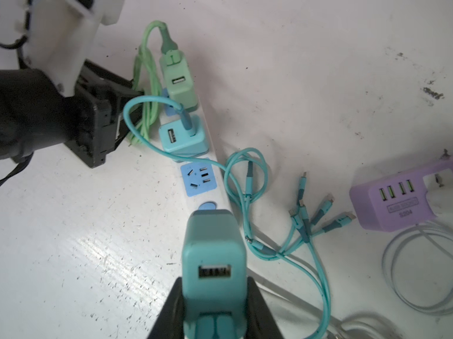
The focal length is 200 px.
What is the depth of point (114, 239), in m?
0.24
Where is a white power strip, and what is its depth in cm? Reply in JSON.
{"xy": [217, 196], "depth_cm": 21.4}
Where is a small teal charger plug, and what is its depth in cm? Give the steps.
Position in the image: (215, 258)
Endpoints: (182, 280), (246, 280)
Size in the image = 246 - 182 = 64 px
True size ~ 2.5 cm
Depth = focal length * true size / size in the image = 200 * 2.5 / 64 = 7.8 cm
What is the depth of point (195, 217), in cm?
10.1
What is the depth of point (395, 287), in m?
0.22
